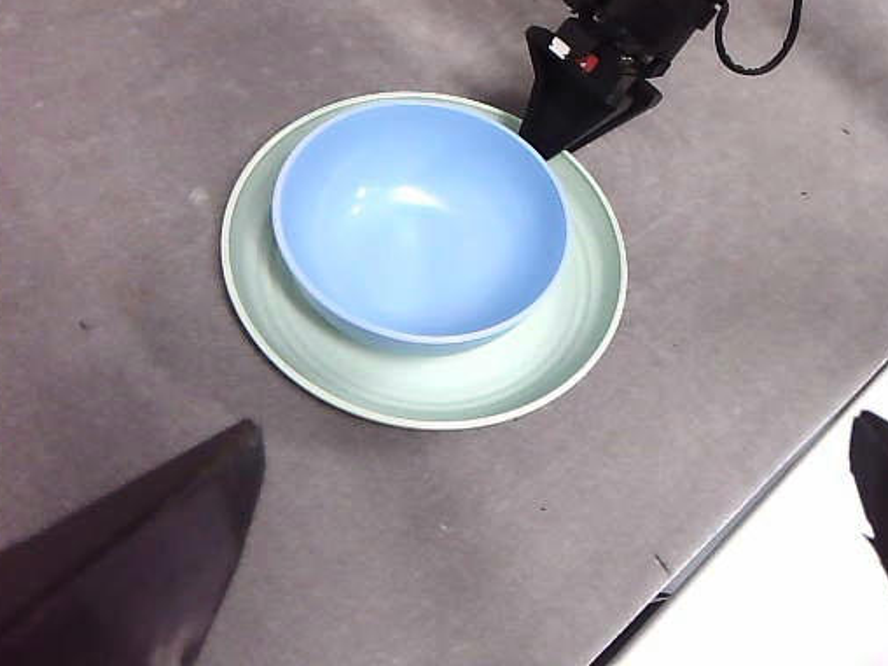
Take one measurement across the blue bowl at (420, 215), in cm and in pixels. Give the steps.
True span: about 14.2 cm
Edges: (273, 225), (567, 225)
Apparent span = 567 - 273 = 294 px
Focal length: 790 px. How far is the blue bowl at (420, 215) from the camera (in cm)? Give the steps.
Depth = focal length * true span / apparent span = 790 * 14.2 / 294 = 38.2 cm
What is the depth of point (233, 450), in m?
0.113
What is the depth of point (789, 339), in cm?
45.2
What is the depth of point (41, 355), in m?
0.343
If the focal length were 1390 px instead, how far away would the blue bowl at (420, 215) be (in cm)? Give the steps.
Depth = focal length * true span / apparent span = 1390 * 14.2 / 294 = 67.1 cm
